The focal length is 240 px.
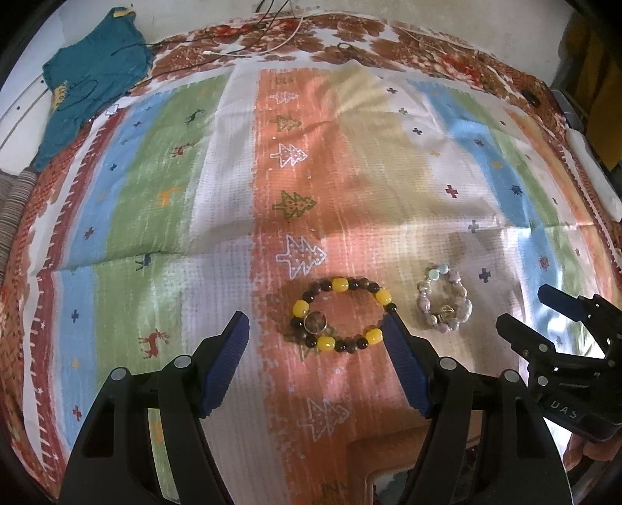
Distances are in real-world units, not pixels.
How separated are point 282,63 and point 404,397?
57.8 centimetres

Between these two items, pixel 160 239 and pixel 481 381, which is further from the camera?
pixel 160 239

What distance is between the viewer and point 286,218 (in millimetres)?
227

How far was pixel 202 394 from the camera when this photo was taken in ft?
0.203

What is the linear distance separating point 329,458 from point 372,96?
0.472 metres

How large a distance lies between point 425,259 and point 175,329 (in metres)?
0.238

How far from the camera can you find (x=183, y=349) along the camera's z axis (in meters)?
0.164

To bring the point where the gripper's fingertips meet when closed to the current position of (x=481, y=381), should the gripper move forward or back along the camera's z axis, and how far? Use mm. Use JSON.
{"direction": "back", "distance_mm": 66}

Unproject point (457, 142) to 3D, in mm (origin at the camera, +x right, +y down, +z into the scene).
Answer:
(225, -180, 299)

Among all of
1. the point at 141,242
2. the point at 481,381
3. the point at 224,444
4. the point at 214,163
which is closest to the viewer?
the point at 481,381

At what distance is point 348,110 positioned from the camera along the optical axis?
0.305 meters

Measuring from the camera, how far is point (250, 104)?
29.6cm

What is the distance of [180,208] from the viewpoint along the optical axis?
0.218 meters

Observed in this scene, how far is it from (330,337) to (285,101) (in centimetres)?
32.6

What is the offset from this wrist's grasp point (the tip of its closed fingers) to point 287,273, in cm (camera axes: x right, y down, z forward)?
(-2.3, -2.1, 7.0)

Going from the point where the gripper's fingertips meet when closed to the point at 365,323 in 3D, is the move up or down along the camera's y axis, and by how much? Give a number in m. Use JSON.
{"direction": "down", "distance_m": 0.022}

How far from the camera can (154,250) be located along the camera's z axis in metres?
0.197

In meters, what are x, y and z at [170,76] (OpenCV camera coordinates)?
(-0.344, -0.428, 0.368)

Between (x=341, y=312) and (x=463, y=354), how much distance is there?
5.05 inches

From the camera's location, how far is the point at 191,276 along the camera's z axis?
185mm

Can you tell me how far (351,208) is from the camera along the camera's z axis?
230 mm

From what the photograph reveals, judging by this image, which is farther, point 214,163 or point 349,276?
point 214,163

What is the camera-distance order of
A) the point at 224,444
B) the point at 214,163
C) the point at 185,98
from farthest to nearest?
the point at 185,98
the point at 214,163
the point at 224,444

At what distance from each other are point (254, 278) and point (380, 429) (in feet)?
0.549

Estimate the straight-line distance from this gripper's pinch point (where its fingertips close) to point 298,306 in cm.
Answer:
5.9

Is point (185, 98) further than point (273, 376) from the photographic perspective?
Yes

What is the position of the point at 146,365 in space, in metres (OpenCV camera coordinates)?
(-0.148, 0.096, 0.154)
